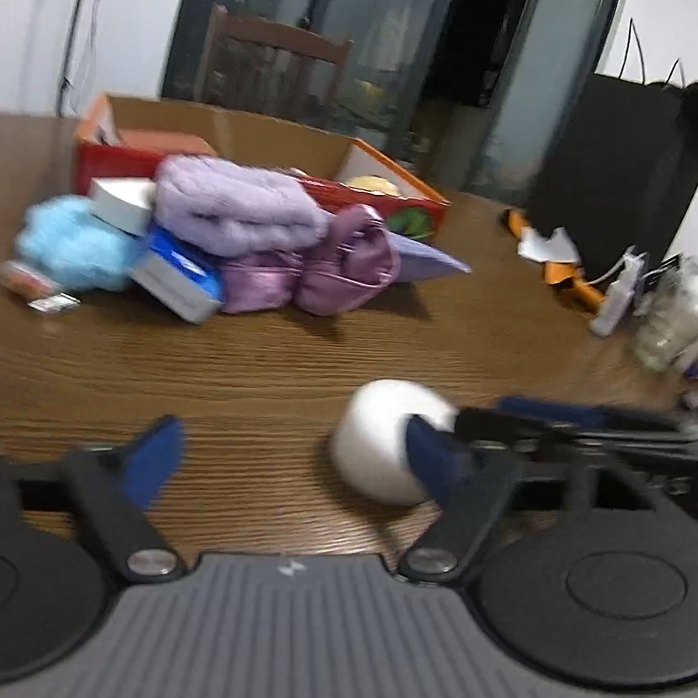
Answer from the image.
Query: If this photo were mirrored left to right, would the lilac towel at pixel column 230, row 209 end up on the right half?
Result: yes
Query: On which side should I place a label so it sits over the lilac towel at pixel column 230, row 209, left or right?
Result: left
